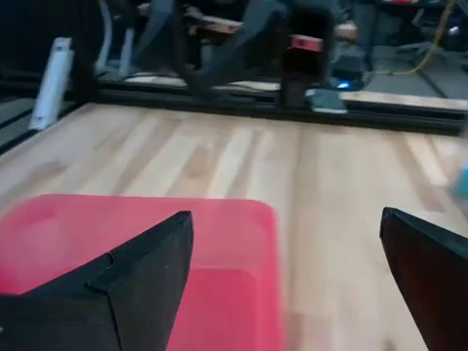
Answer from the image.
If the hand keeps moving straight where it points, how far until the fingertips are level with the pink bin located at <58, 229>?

0.162m

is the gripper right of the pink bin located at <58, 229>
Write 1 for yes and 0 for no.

1

